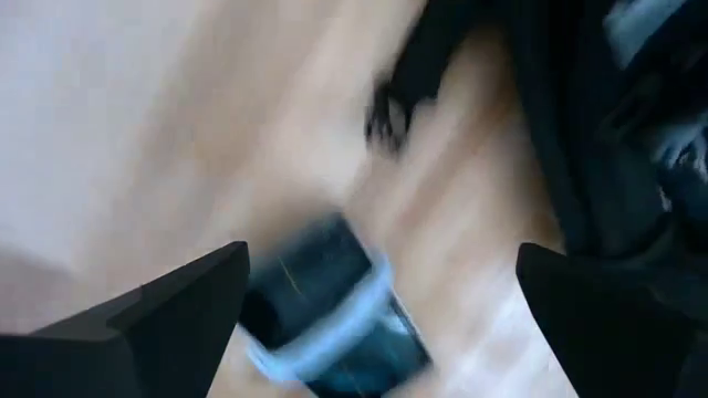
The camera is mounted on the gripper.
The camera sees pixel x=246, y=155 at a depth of 16.7 cm.
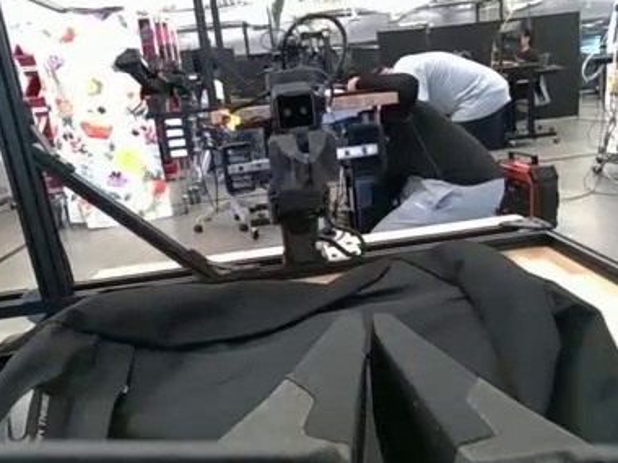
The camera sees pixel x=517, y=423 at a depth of 6.2 cm.
